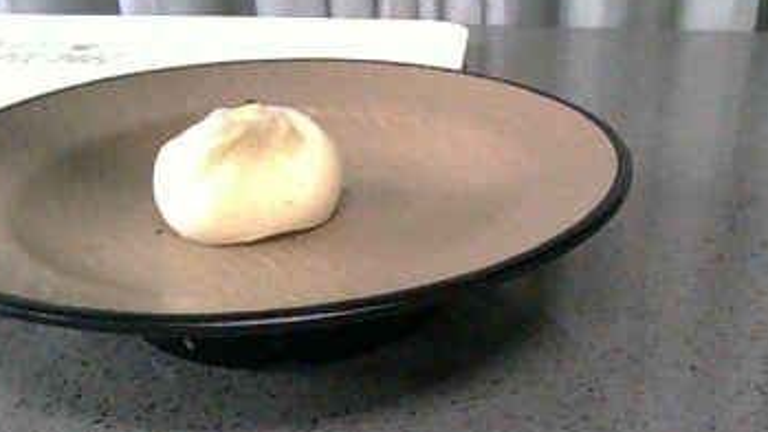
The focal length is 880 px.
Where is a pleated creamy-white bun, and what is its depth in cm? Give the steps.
Location: (251, 175)
Edges: (156, 191), (339, 154)
Size in pixels = √((339 - 156)² + (191 - 154)²) = 187 px
True size ≈ 5.9 cm
Distance from the camera = focal length × true size / size in pixels = 880 × 5.9 / 187 = 27.8 cm
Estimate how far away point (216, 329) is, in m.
0.19
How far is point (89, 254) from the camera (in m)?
0.28
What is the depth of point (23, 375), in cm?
25.7
